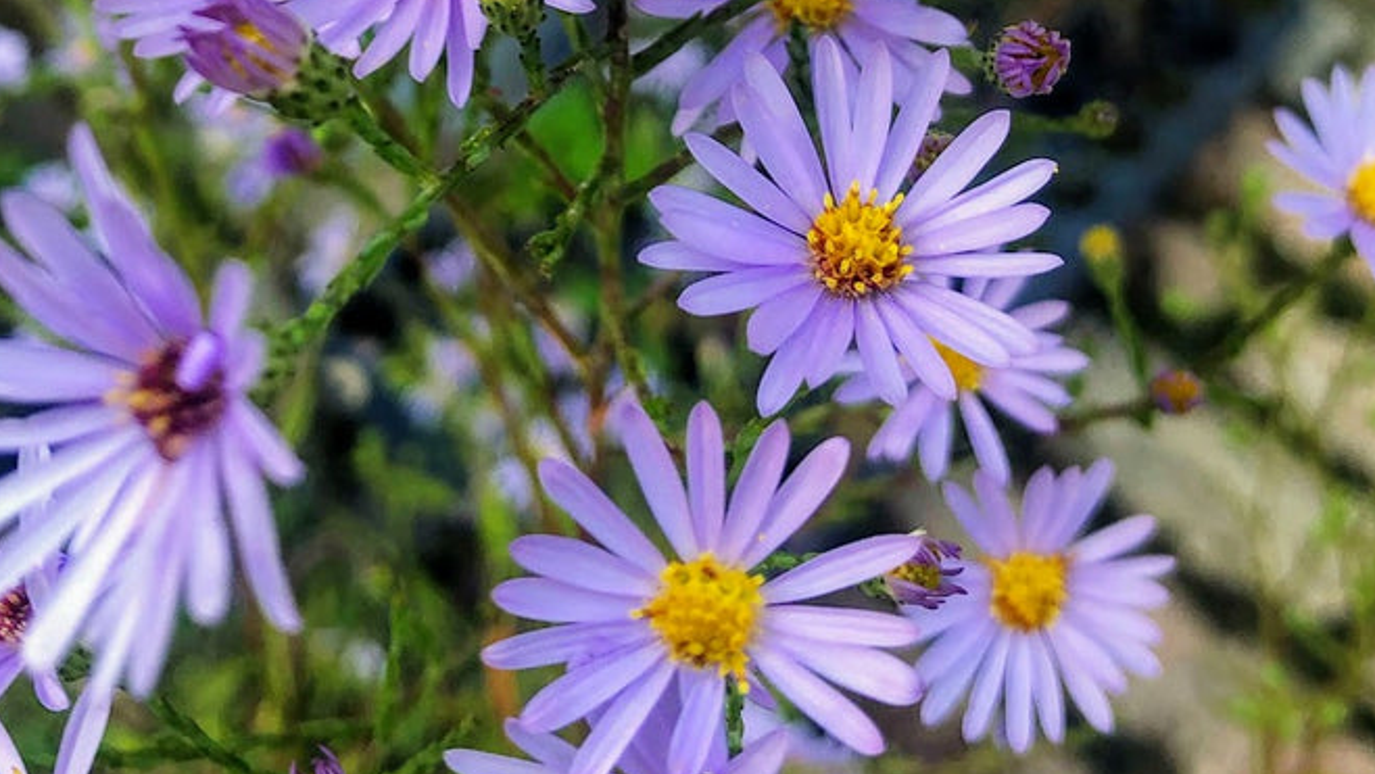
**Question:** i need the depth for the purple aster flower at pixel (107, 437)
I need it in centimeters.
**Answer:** About 16.5 cm.

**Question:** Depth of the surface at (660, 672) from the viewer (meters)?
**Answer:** About 0.190 m.

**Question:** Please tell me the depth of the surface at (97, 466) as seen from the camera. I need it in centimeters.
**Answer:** About 16.4 cm.

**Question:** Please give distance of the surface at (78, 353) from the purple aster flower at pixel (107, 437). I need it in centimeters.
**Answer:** About 0.6 cm.

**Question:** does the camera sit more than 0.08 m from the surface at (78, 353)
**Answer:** Yes.

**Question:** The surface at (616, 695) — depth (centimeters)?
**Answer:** About 18.8 cm.

